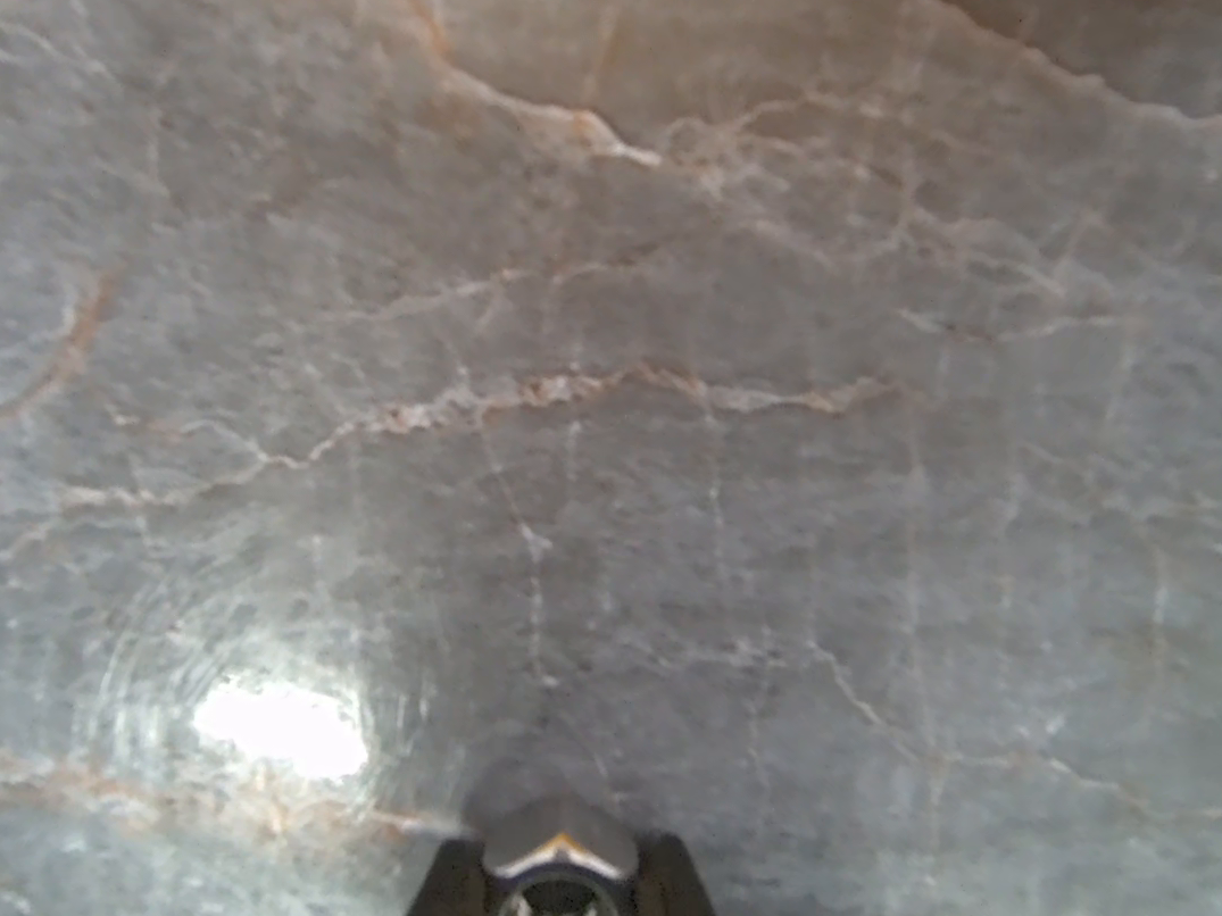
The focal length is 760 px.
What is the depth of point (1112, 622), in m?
0.087
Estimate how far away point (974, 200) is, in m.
0.079
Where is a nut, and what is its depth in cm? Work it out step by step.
Pixel: (562, 855)
Endpoints: (495, 897), (631, 897)
Size in pixels = 631 - 495 = 136 px
True size ≈ 1.6 cm
Depth = focal length × true size / size in pixels = 760 × 1.6 / 136 = 8.9 cm
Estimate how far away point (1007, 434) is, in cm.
8.4
